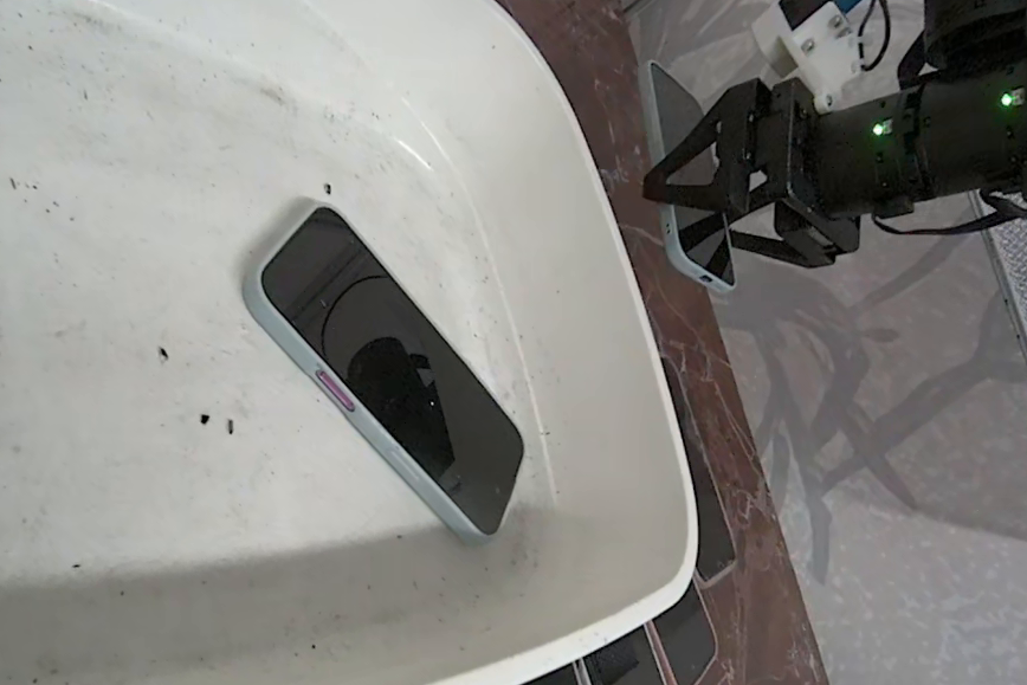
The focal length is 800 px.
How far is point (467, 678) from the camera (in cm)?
22.0
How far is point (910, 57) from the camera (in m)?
0.430
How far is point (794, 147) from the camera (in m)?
0.438
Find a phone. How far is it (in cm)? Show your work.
Position in the image: (328, 302)
Edges: (278, 243), (506, 509)
Span in pixels = √((506 - 278)² + (509 - 243)²) = 350 px
True span ≈ 14.9 cm
Depth = focal length · true span / span in pixels = 800 · 14.9 / 350 = 34.1 cm
